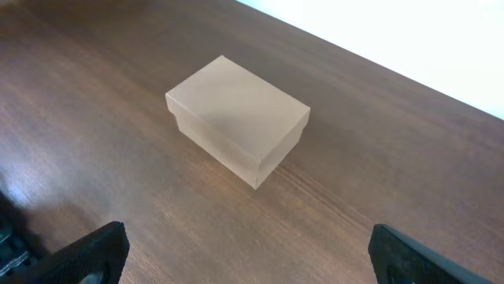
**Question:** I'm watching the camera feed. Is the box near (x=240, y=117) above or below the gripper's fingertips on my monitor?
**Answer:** Above.

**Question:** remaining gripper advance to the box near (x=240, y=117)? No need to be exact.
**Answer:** Approx. 30cm.

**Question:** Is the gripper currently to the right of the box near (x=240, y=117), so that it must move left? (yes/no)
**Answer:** yes

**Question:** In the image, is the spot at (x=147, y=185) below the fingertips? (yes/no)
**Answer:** No.

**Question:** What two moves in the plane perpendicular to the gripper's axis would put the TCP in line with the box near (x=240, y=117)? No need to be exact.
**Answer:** Left by 2cm, down by 6cm.

